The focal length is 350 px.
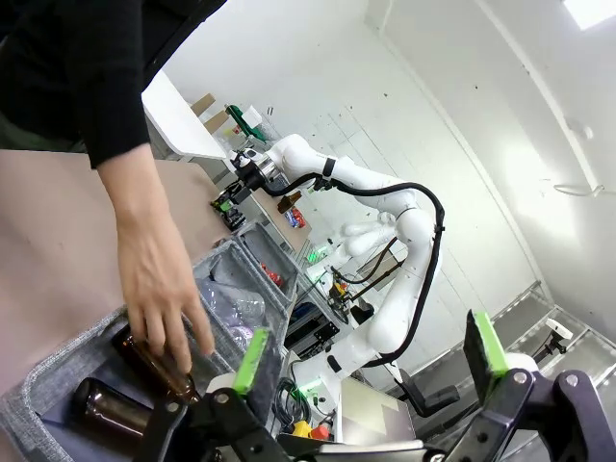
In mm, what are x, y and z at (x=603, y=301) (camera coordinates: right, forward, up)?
(2718, 2330, -602)

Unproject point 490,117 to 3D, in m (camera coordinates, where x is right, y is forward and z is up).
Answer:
(1.580, 2.628, 1.029)

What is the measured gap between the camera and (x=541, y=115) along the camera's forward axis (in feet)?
6.62

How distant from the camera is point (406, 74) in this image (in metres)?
3.16

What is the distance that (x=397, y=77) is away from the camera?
3.17 metres

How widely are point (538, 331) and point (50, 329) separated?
13.008ft

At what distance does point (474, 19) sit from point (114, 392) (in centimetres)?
276.2

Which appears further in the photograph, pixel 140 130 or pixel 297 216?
pixel 297 216

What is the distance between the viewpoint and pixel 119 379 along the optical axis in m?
0.36

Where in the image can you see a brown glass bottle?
(155,366)

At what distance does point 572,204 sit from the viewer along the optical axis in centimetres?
223.1

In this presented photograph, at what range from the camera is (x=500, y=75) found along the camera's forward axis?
2150mm

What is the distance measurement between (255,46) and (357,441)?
2653mm

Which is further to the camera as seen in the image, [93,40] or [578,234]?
[578,234]

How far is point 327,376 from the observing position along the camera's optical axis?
1.02m

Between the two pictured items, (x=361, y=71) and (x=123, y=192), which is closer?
(x=123, y=192)

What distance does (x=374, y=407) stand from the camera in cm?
123.1

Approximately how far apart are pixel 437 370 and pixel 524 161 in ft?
7.58
